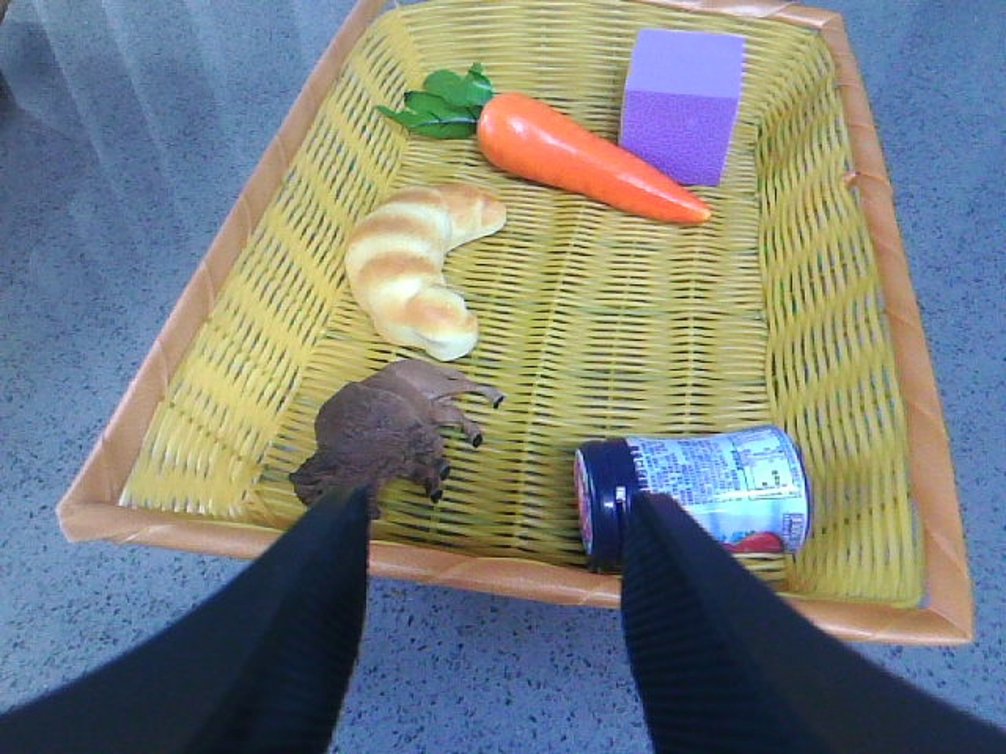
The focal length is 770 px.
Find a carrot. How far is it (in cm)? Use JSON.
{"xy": [528, 140], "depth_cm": 43.4}
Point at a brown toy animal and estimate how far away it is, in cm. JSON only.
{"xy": [379, 424], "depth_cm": 31.4}
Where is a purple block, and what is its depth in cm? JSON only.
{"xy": [682, 82], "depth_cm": 41.4}
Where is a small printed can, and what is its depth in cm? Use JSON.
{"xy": [742, 486], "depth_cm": 28.0}
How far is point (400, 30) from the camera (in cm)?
47.6
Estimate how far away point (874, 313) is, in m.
0.32
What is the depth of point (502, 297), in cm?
40.2
